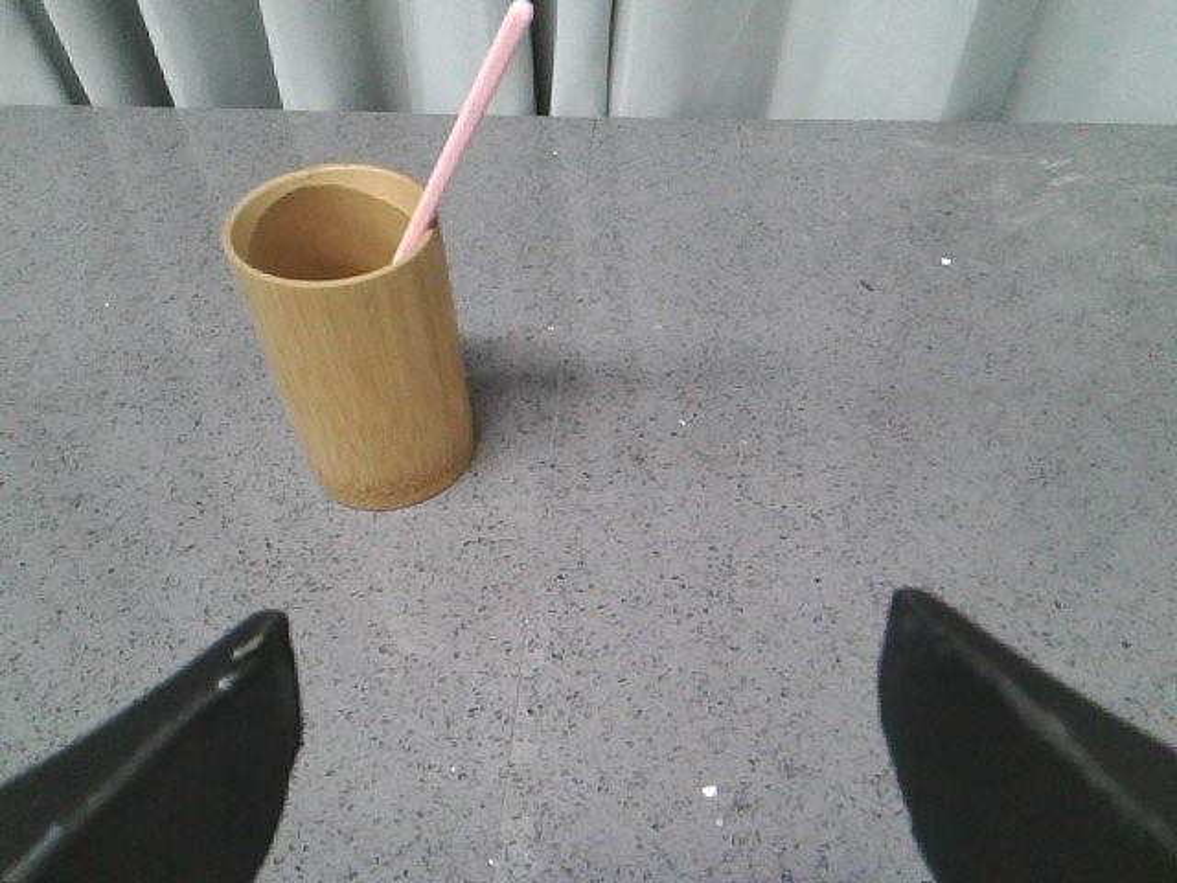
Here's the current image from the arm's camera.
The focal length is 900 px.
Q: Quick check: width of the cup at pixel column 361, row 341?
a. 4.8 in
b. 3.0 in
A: b. 3.0 in
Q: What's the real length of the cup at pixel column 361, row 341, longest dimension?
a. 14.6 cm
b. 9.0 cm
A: a. 14.6 cm
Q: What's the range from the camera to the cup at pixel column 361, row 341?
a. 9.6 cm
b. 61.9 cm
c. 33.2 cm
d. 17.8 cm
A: c. 33.2 cm
